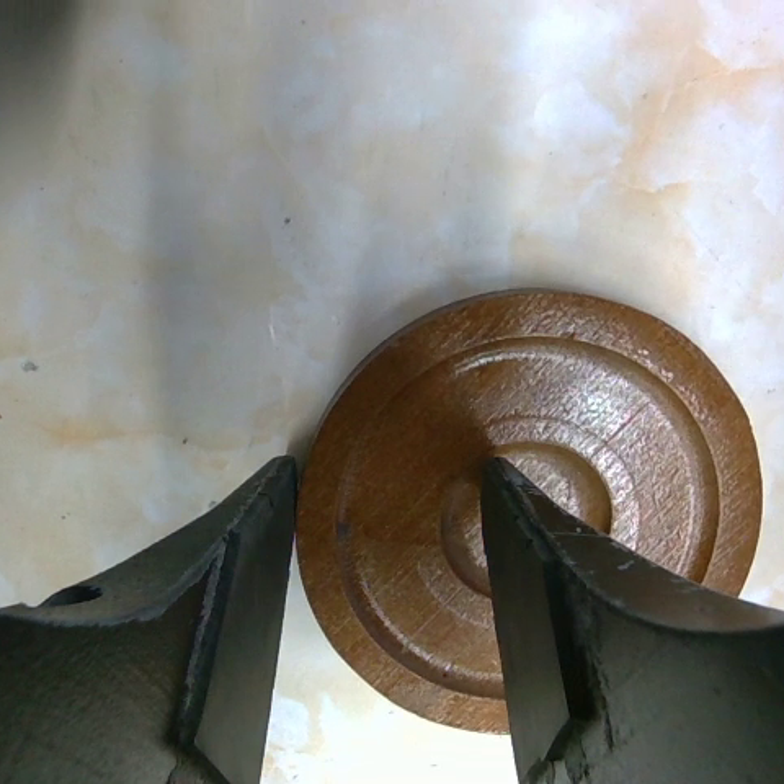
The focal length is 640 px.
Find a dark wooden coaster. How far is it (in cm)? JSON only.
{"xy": [579, 387], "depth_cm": 14.3}
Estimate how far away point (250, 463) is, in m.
0.152
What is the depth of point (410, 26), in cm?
13.4
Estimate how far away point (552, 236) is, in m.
0.145
